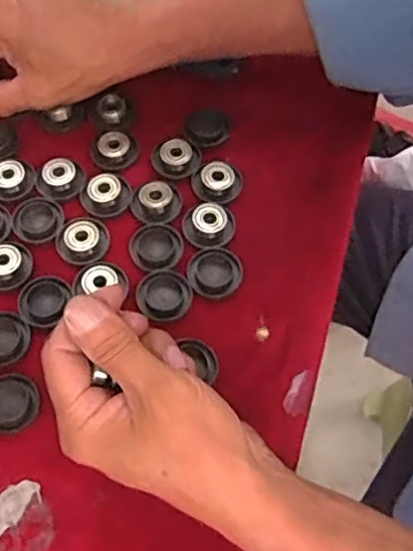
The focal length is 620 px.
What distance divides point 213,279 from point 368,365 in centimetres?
83.5

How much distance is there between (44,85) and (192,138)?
10.4cm

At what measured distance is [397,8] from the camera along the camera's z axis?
0.395 meters

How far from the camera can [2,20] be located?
0.369 m

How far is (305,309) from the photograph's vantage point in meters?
0.381

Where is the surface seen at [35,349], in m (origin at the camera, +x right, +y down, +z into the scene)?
(-0.100, 0.043, 0.357)

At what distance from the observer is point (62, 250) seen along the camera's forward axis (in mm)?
391

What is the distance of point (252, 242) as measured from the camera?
0.405 meters

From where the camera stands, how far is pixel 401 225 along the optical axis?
0.633 meters

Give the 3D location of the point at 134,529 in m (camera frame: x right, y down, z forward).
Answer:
(-0.038, 0.133, 0.320)

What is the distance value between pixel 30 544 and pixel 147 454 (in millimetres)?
98

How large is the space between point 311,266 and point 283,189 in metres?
0.062

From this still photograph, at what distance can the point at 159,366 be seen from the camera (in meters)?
0.285

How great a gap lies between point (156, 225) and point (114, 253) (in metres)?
0.034

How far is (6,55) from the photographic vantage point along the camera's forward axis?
384mm

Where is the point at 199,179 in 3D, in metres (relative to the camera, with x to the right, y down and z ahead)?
(-0.006, -0.063, 0.419)

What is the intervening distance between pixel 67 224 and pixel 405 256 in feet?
1.156

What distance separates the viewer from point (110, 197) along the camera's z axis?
40.3 centimetres
